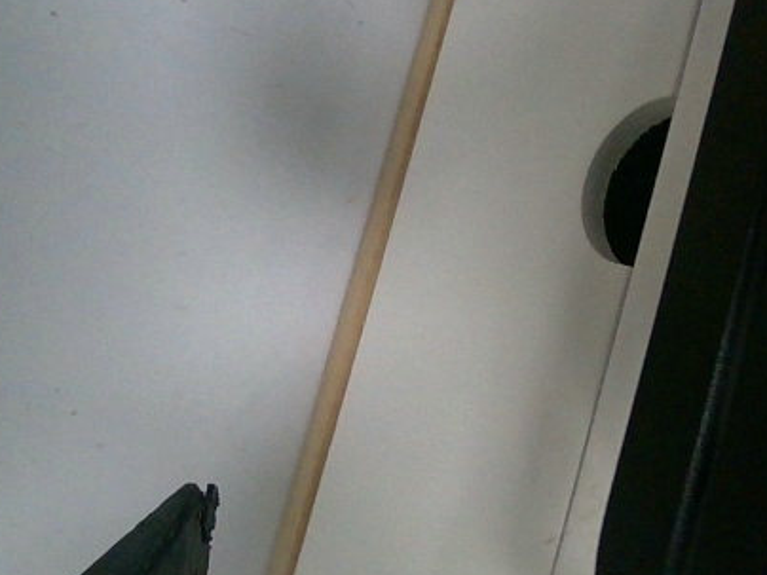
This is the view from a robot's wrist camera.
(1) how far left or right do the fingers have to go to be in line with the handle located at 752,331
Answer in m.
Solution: 0.038 meters to the right
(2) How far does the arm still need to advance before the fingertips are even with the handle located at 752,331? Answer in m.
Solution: 0.015 meters
